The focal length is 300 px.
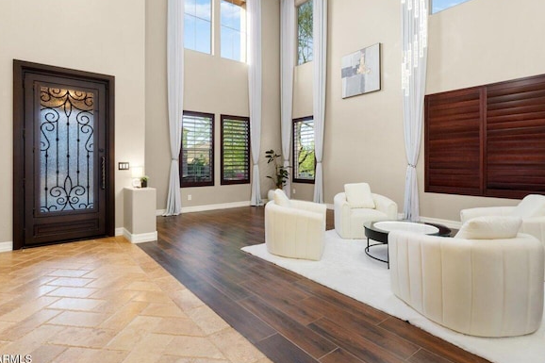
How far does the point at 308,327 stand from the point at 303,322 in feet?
0.25

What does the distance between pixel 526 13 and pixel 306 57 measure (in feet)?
16.1

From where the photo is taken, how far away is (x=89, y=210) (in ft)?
15.4

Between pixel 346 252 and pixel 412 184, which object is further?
pixel 412 184

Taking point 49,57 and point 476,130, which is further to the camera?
point 476,130

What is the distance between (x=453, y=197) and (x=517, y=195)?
36.8 inches

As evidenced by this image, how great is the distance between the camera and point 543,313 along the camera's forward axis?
7.69 ft

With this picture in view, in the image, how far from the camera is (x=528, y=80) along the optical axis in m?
4.61

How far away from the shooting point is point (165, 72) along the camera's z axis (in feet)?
22.4

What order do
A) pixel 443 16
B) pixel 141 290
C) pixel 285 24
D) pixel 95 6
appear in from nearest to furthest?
pixel 141 290, pixel 95 6, pixel 443 16, pixel 285 24

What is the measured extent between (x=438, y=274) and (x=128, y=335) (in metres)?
2.22

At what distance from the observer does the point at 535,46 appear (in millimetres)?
4528

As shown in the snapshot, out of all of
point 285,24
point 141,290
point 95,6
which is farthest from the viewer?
point 285,24

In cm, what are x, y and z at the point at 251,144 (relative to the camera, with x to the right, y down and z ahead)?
(-60, -103, 833)

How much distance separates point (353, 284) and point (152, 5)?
702cm

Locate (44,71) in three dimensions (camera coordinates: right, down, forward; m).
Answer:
(-3.28, -1.59, 4.22)

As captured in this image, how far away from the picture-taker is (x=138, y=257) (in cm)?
384

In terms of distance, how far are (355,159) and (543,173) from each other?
3347mm

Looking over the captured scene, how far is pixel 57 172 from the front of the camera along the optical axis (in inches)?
172

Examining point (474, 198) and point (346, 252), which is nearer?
point (346, 252)

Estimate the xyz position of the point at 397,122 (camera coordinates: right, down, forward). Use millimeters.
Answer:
(2584, -1233, 6232)

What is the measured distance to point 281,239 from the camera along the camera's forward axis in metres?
3.73

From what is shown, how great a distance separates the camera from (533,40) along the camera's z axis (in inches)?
179
